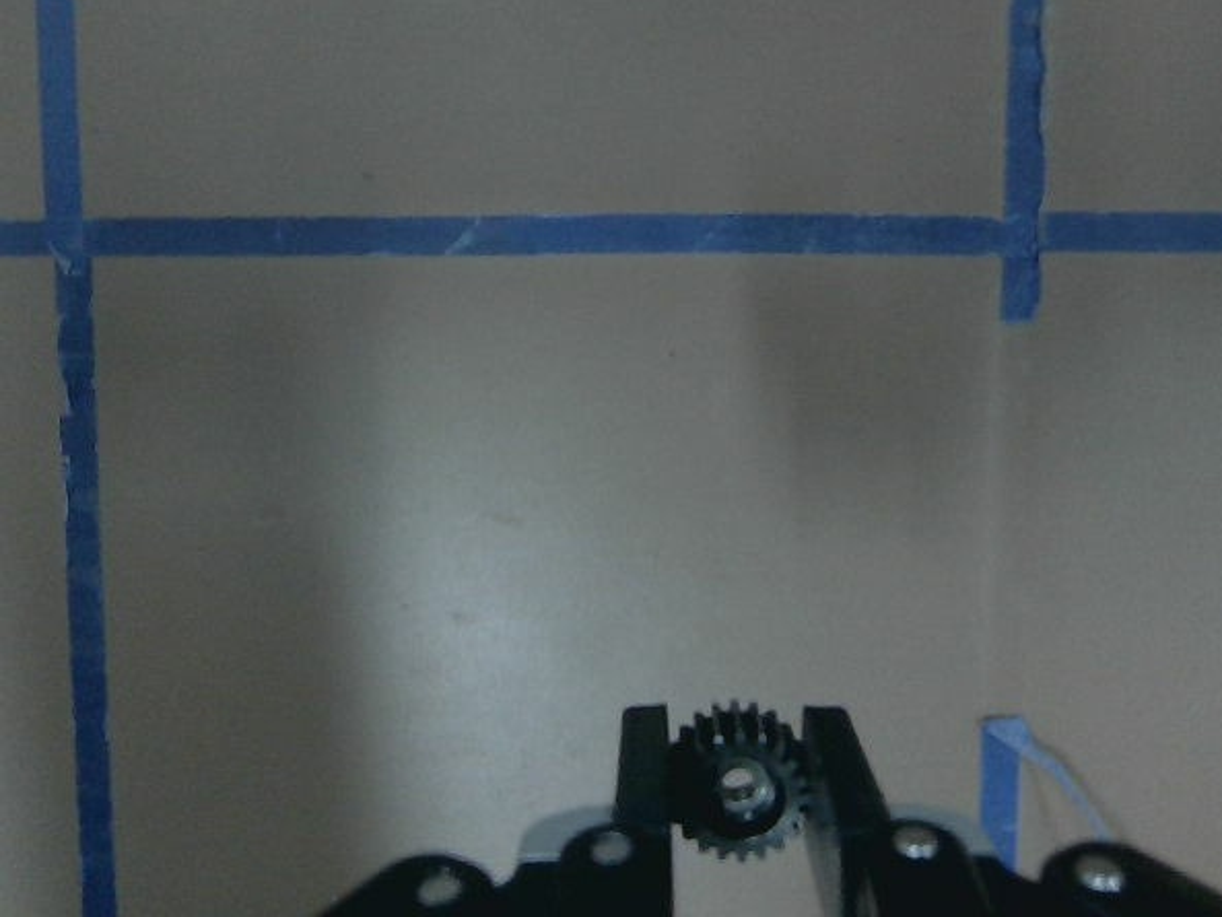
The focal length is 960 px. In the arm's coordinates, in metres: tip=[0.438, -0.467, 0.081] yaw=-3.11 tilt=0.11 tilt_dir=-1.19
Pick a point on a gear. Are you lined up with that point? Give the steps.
Gear: pixel (738, 777)
Spot straight below the gripper: (734, 767)
Offset right in the image ~ 0.000 m
Offset up in the image ~ 0.000 m
Image right, in the arm's axes = (cos(yaw), sin(yaw)) = (cos(-3.11), sin(-3.11)) = (-1.000, -0.032)
Image up, in the arm's axes = (-sin(yaw), cos(yaw)) = (0.032, -1.000)
Move = offset right * image right + offset up * image up = 0.000 * (-1.000, -0.032) + 0.000 * (0.032, -1.000) = (0.000, 0.000) m
New position = tip + move = (0.438, -0.467) + (0.000, 0.000) = (0.438, -0.467) m
Length of the move = sqrt(0.000**2 + 0.000**2) = 0.000 m
Lined up (within 0.02 m)? 0.000 < 0.02, so yes
